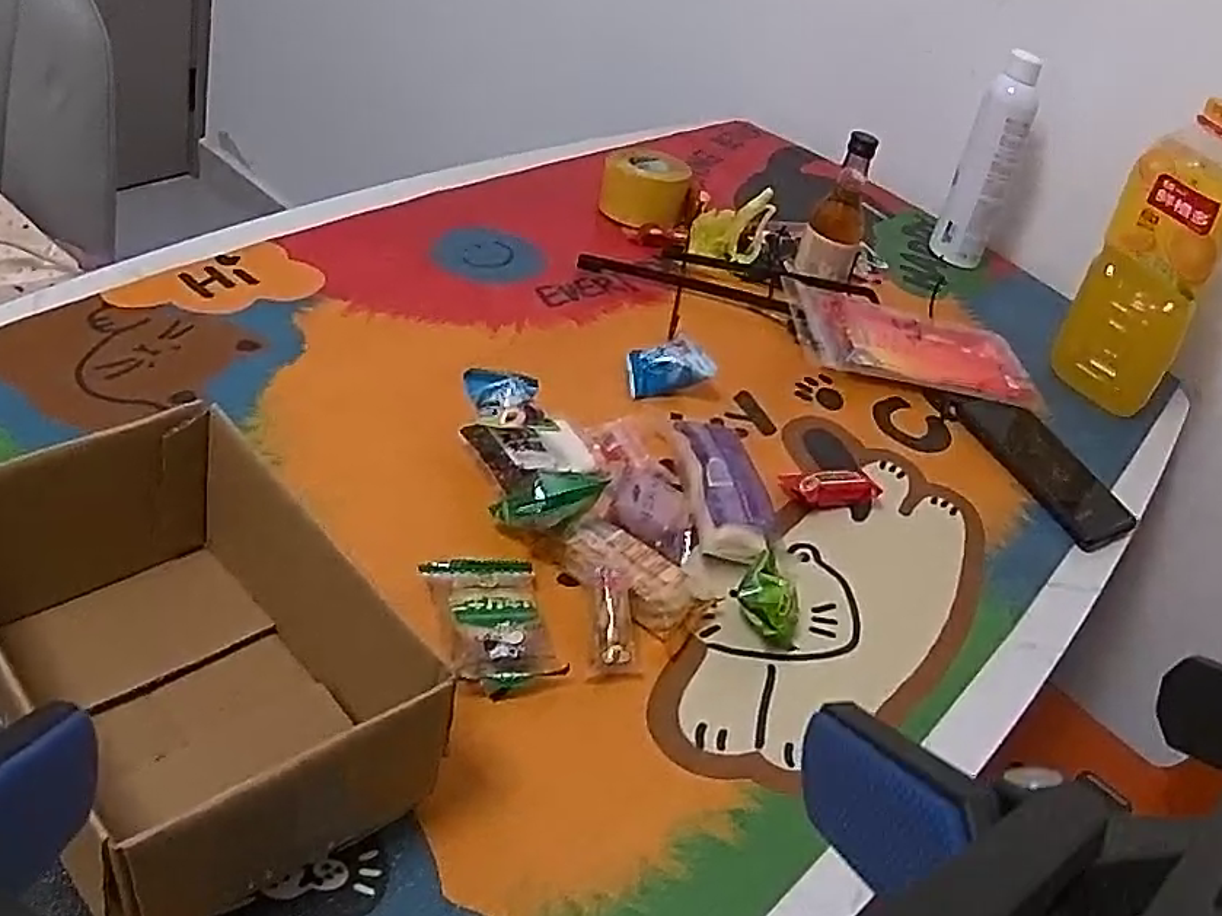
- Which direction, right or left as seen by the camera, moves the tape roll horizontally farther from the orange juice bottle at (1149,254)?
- Left
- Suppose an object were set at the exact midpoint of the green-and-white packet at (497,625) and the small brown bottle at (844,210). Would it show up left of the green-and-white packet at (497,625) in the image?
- No
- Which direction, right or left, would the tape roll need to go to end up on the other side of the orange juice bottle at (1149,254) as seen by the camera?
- Right
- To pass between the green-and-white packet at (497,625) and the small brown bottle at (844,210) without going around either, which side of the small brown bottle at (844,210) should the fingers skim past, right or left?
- Left
